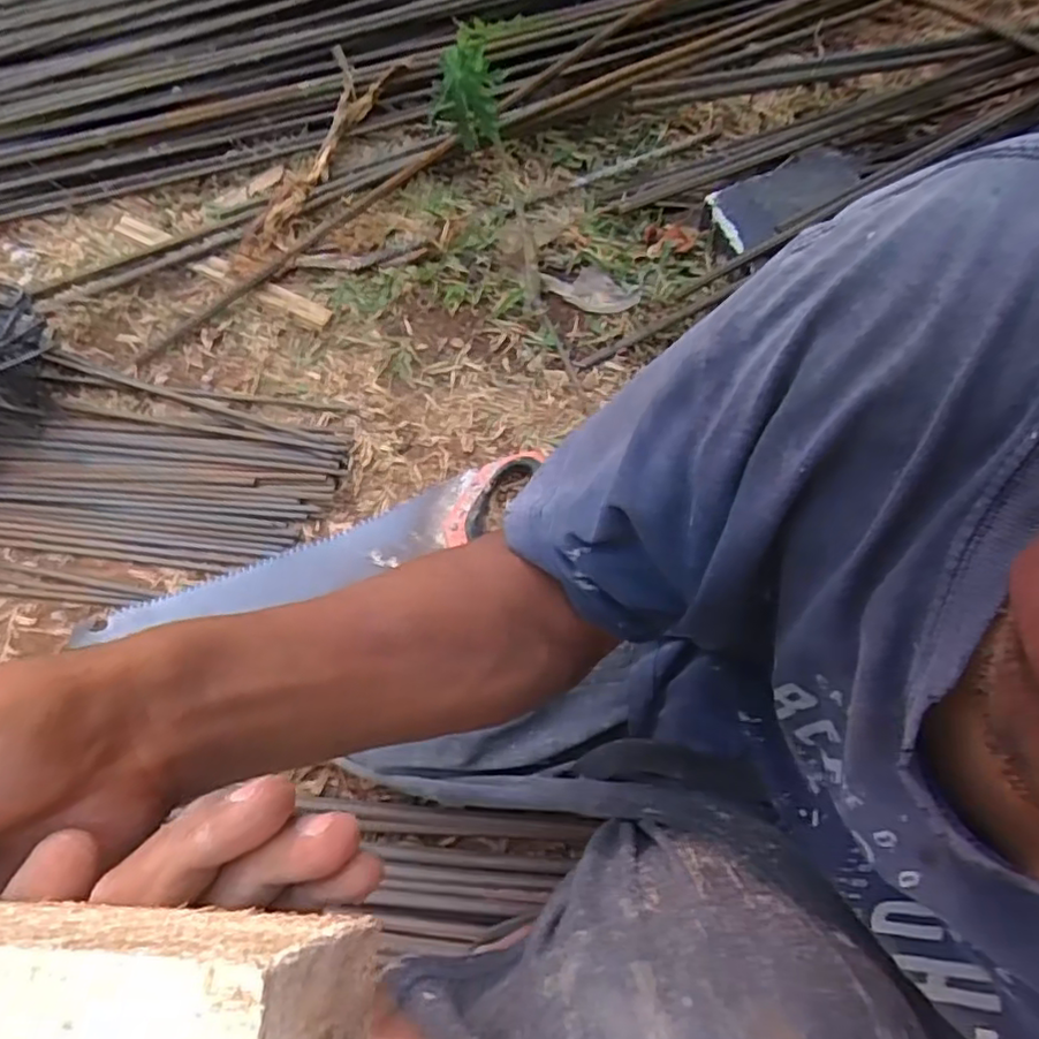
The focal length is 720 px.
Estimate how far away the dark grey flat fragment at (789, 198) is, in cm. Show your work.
Endpoints: (716, 231), (858, 160)
Real size ≈ 21.3 cm
Size in the image = √((858 − 716)² + (231 − 160)²) = 159 px
Depth = focal length × real size / size in the image = 720 × 21.3 / 159 = 96.5 cm
